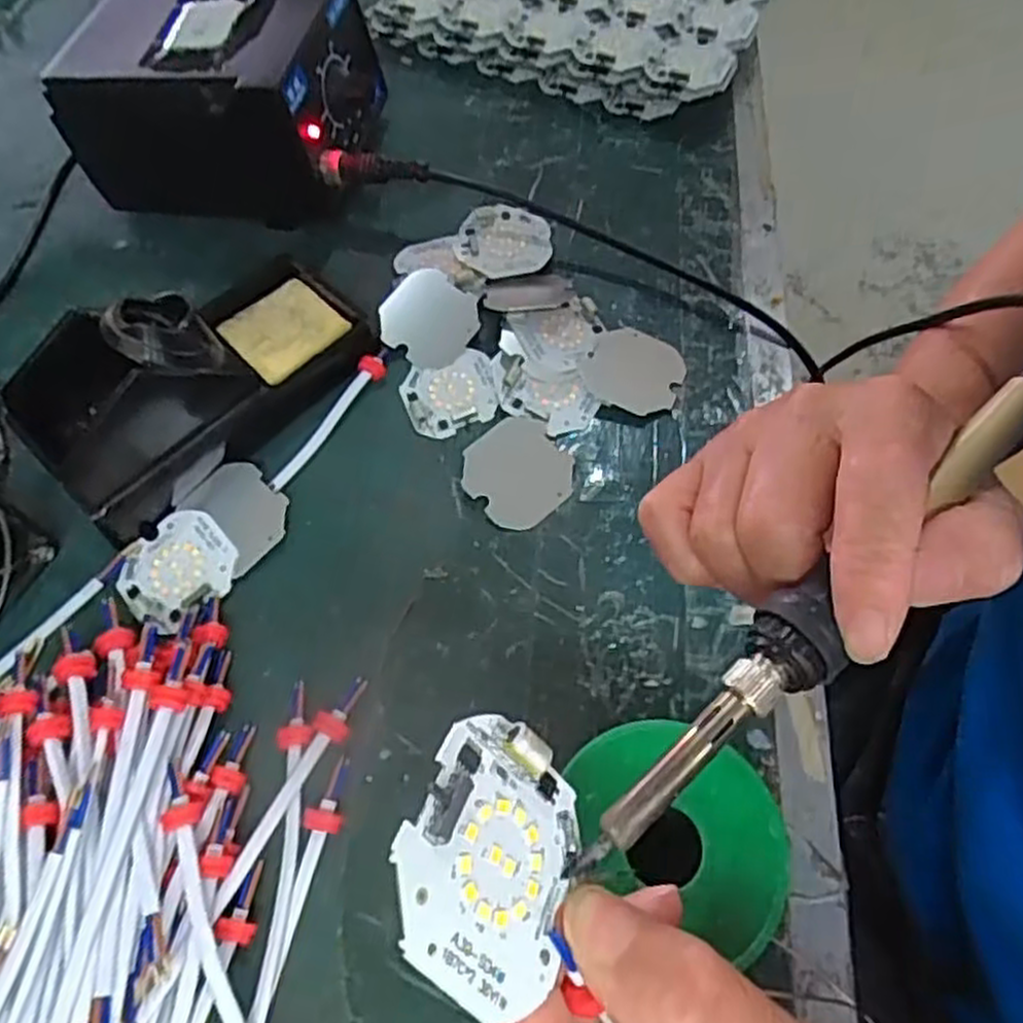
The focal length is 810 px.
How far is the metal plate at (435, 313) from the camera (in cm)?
41.3
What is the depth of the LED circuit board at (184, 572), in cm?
34.8
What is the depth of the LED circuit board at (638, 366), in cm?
39.8
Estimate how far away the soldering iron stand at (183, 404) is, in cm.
36.7
